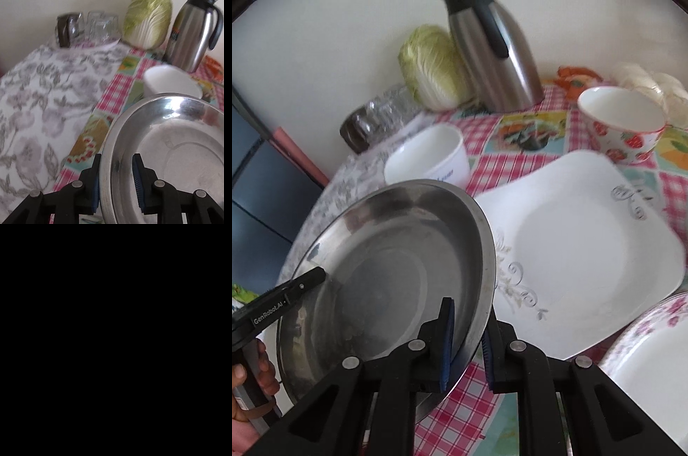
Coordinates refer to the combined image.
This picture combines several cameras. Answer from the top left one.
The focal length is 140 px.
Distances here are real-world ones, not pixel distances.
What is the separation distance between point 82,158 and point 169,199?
0.547ft

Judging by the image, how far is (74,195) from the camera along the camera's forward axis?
0.210 feet

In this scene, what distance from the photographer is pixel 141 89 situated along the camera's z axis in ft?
1.006

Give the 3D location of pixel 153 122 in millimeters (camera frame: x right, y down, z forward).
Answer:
(47, 11, 152)

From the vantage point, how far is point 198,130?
0.521 ft

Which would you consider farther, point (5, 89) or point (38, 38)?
point (38, 38)

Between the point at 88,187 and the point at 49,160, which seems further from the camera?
the point at 49,160

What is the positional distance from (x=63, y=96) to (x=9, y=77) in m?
0.223

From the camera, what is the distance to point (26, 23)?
602mm

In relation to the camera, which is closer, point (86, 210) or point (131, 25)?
point (86, 210)

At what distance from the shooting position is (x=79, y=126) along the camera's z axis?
0.239m

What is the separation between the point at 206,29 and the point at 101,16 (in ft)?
1.160

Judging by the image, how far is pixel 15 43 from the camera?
730 mm

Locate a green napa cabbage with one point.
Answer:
(148, 20)

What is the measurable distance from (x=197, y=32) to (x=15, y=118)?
500 millimetres

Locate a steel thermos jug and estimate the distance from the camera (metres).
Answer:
(196,32), 0.289 metres

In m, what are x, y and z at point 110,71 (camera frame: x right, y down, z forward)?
(-0.005, -0.103, 0.343)

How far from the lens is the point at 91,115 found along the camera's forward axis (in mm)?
255

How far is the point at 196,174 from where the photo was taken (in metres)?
0.127
